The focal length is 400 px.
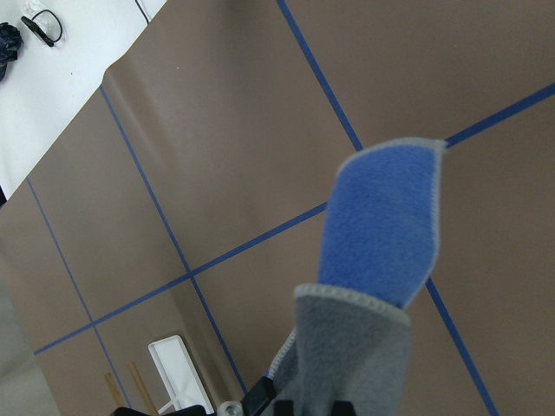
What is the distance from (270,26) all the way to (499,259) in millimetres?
407

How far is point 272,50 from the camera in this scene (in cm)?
54.7

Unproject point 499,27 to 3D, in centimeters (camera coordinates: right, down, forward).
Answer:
(22.2, -18.1, 40.2)

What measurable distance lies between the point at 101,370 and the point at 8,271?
454 millimetres

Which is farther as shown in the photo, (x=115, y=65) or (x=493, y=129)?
(x=115, y=65)

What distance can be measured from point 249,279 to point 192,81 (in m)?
0.331

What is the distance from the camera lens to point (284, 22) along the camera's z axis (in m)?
0.529

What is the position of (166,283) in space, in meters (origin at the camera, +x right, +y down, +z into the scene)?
(-0.217, 0.150, 0.780)

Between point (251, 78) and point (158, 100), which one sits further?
point (158, 100)

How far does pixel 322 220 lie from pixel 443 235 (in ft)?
0.526

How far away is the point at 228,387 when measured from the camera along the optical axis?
0.745 metres

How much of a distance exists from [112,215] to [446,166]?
0.656 meters

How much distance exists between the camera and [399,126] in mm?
476

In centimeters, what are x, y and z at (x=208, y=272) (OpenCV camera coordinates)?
(-12.4, 11.7, 71.0)

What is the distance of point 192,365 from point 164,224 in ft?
0.933

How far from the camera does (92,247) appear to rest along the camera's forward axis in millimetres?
898

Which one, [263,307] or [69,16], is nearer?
[263,307]

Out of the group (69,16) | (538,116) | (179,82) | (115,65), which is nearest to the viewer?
(538,116)

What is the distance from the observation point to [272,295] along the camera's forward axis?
2.096 feet

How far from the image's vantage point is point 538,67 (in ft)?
1.284

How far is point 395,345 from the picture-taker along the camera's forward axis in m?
0.211

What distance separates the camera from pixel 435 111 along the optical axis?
17.77 inches

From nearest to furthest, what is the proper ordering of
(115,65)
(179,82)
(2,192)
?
1. (179,82)
2. (115,65)
3. (2,192)
